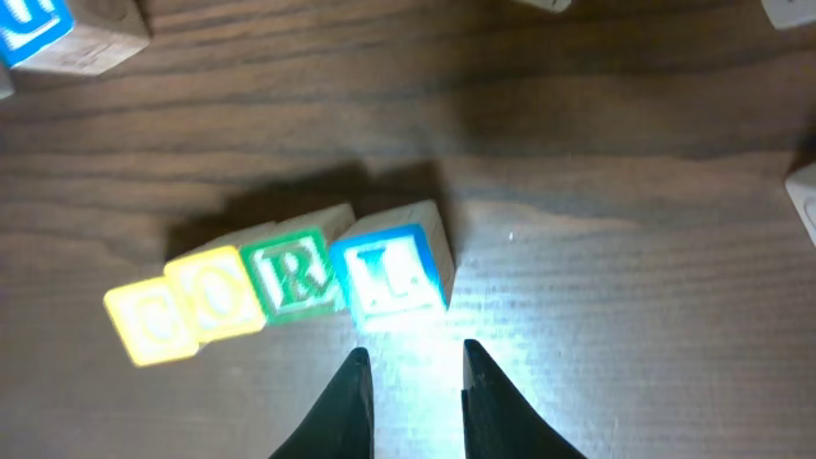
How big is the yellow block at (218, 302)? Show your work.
Actual size ≈ 3.0 cm
Edges: (197, 253), (232, 335)
Size in pixels = √((232 − 197)² + (335 − 253)²) = 89 px
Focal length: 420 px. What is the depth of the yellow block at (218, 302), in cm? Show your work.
Distance from the camera = focal length × actual size / size in pixels = 420 × 3.0 / 89 = 14.2 cm
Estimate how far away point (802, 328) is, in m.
0.133
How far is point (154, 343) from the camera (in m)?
0.149
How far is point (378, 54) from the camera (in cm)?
13.5
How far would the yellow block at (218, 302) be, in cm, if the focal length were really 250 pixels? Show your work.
Distance from the camera = focal length × actual size / size in pixels = 250 × 3.0 / 89 = 8.4 cm
